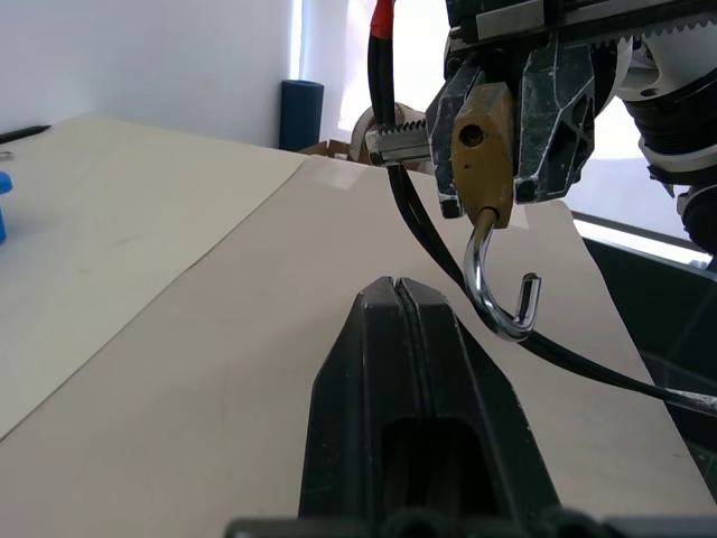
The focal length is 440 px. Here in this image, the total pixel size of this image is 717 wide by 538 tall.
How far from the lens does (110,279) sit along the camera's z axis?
1.182 feet

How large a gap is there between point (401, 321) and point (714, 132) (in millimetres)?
265

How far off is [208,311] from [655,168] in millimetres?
325

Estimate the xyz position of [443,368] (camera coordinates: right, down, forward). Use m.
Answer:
(0.012, 0.014, 0.065)

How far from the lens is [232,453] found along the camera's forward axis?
232 mm

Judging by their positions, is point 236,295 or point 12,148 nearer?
point 236,295

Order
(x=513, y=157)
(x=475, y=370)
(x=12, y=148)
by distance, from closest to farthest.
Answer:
(x=475, y=370) < (x=513, y=157) < (x=12, y=148)

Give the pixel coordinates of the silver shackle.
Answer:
(478, 283)

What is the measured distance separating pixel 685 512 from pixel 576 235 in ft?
1.17

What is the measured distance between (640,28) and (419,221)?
9.4cm

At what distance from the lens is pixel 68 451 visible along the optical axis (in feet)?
0.73

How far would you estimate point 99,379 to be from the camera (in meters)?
0.27

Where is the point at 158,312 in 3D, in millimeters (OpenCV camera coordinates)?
(-151, 31, 330)

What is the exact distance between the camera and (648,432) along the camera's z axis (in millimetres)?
270

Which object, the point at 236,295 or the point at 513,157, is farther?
the point at 236,295

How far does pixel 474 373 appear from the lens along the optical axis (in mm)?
66

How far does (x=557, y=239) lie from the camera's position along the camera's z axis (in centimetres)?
51.1

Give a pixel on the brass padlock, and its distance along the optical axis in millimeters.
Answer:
(484,145), 97 millimeters

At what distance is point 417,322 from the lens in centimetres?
7.3
